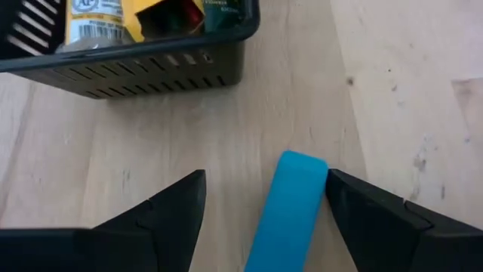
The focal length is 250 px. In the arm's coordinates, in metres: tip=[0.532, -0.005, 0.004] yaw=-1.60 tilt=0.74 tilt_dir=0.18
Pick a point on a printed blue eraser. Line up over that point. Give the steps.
Printed blue eraser: pixel (282, 239)
Where the gripper would land: (265, 178)
Error right in the image: about 0.007 m
Error up in the image: about -0.025 m
Image right, in the arm's axes = (cos(yaw), sin(yaw)) = (cos(-1.60), sin(-1.60)) = (-0.029, -1.000)
Image up, in the arm's axes = (-sin(yaw), cos(yaw)) = (1.000, -0.029)
Move = error right * image right + error up * image up = 0.007 * (-0.029, -1.000) + (-0.025) * (1.000, -0.029) = (-0.025, -0.006) m
Target = tip + move = (0.532, -0.005) + (-0.025, -0.006) = (0.507, -0.011) m
Distance to move = sqrt((-0.025)^2 + (-0.006)^2) = 0.026 m
Lined up before the move (within 0.02 m)? 0.026 >= 0.02, so no
